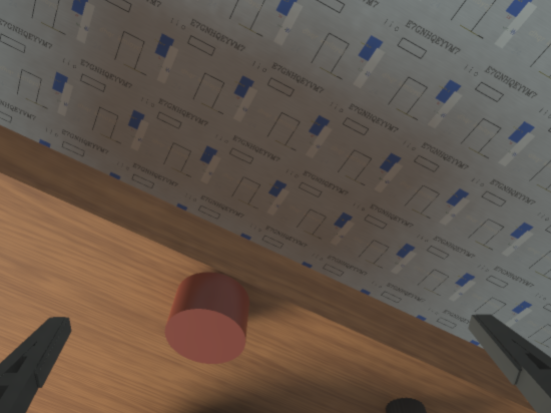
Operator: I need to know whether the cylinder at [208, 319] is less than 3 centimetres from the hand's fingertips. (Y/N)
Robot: N
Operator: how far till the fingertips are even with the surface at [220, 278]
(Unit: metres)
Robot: Roughly 0.07 metres.
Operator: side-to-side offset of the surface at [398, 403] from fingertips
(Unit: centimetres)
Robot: It comes to 8 centimetres to the right.
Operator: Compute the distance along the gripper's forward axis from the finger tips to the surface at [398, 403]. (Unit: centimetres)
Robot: The surface at [398, 403] is 7 centimetres ahead.
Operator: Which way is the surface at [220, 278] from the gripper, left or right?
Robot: I'd say left.
